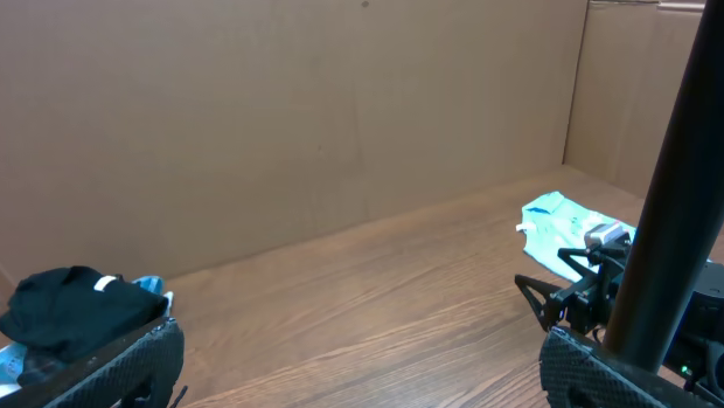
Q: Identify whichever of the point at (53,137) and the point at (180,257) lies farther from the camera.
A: The point at (180,257).
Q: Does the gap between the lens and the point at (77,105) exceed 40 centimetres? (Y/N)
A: Y.
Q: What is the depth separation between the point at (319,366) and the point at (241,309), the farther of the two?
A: Approx. 14.8 centimetres.
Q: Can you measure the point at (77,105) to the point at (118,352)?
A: Approx. 82.0 centimetres.
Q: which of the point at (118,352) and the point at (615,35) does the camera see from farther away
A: The point at (615,35).
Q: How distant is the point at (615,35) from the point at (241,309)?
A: Approx. 111.4 centimetres.
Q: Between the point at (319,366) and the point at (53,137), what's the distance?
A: Approx. 65.5 centimetres.
